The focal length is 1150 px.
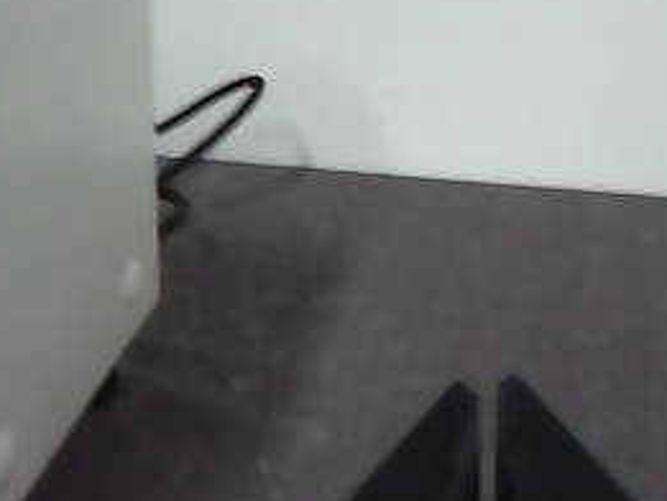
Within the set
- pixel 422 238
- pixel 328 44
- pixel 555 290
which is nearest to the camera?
pixel 555 290

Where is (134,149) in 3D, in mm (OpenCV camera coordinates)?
(-75, -39, 449)

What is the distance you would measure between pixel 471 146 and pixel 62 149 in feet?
1.338

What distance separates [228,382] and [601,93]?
0.333 m

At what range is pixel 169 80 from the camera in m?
0.767

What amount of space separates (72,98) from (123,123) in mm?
54

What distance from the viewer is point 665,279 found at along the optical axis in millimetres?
613

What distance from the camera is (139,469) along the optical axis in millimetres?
452

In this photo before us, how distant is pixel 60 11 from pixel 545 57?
1.355 feet

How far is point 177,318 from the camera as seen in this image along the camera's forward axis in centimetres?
56.5

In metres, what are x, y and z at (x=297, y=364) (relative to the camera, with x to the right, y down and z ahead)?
(-0.015, 0.050, 0.526)

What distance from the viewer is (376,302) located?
1.911 feet

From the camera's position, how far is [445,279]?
609 millimetres

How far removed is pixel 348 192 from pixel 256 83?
0.089 meters

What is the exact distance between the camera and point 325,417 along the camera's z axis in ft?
1.593

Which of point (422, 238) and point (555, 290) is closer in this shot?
point (555, 290)

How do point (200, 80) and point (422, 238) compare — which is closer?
point (422, 238)

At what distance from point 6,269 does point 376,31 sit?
1.393ft

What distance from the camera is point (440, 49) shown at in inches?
28.47

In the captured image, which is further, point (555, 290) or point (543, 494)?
point (555, 290)

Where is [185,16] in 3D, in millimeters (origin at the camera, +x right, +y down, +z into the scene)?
(-95, -151, 747)

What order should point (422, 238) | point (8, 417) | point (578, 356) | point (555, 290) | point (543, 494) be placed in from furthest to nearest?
point (422, 238), point (555, 290), point (578, 356), point (8, 417), point (543, 494)

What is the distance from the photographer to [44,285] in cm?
37.6
